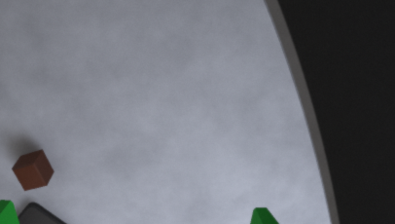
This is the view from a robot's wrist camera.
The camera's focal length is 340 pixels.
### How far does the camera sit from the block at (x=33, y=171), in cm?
Roughly 28.3 cm from the viewpoint.

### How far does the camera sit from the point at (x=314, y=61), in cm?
Roughly 106.9 cm from the viewpoint.

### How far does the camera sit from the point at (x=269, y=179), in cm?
Roughly 33.7 cm from the viewpoint.

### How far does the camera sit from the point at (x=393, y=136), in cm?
Roughly 66.0 cm from the viewpoint.

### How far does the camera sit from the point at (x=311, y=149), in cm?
Roughly 32.6 cm from the viewpoint.

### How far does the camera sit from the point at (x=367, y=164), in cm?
Roughly 90.9 cm from the viewpoint.

